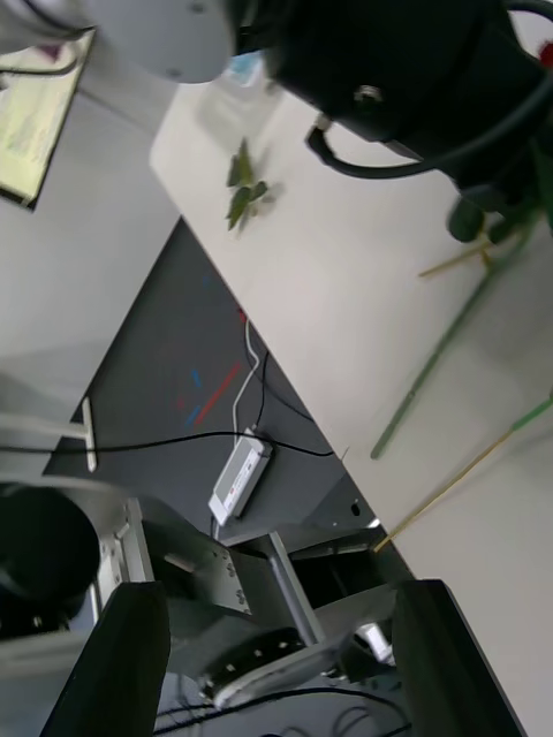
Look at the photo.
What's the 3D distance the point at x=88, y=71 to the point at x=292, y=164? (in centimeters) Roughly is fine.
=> Straight line: 194 centimeters.
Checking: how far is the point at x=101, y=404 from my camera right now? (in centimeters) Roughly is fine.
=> Somewhere near 299 centimeters.
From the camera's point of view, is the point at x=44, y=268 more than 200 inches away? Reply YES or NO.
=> NO.
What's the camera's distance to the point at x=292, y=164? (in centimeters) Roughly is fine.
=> I'd say 55 centimeters.
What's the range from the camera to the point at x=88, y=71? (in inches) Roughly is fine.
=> I'd estimate 77 inches.
